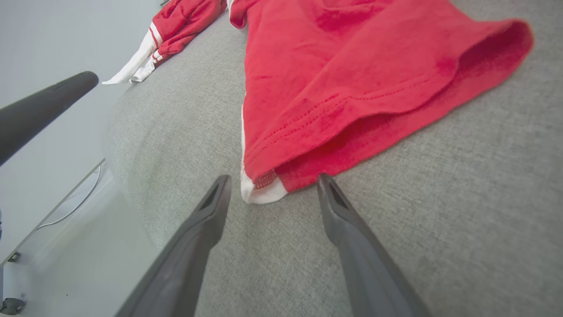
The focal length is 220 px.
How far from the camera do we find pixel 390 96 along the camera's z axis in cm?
10.9

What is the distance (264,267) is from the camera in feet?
0.345

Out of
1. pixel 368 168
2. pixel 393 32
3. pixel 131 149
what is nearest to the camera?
pixel 368 168

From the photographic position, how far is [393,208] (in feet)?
0.289

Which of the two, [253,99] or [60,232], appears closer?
[253,99]

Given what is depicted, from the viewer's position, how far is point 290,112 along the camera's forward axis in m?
0.115

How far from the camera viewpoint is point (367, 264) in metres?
0.066

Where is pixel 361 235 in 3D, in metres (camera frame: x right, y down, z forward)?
(0.028, 0.021, 0.075)

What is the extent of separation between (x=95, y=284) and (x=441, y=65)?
806 mm

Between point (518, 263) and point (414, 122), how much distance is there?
0.066 meters

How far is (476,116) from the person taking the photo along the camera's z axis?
0.088 metres

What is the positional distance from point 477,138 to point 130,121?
1.209 feet

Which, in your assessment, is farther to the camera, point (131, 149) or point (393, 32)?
point (131, 149)

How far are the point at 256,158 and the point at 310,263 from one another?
0.059 meters

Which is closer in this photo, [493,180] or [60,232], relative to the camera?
[493,180]

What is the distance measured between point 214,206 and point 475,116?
0.117m

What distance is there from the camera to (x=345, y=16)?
0.160 meters

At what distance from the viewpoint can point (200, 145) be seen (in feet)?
0.583

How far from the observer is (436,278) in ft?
0.234

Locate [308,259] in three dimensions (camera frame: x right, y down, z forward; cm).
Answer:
(1.1, 3.8, 9.6)

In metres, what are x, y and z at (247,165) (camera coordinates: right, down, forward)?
(-0.019, -0.006, 0.119)

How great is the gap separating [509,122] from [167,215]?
20.4 cm

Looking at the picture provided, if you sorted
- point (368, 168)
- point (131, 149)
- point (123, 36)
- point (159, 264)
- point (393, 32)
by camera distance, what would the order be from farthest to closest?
point (123, 36) > point (131, 149) > point (393, 32) > point (368, 168) > point (159, 264)
